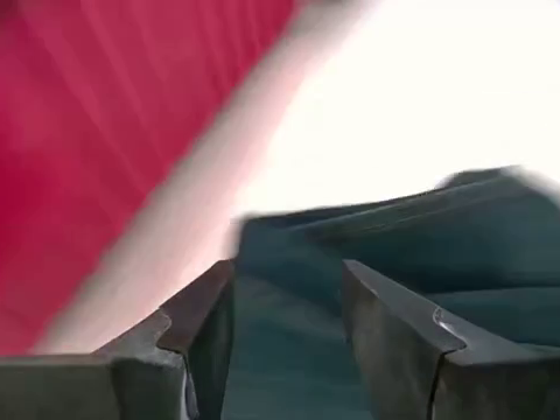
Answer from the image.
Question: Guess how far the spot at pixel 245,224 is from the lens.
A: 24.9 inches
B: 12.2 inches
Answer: B: 12.2 inches

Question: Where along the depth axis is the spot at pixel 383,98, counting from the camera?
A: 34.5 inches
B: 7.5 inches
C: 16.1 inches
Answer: C: 16.1 inches

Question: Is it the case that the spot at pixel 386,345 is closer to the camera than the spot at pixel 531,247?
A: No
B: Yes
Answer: B: Yes

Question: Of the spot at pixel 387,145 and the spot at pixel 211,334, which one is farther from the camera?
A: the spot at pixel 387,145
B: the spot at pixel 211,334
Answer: A: the spot at pixel 387,145

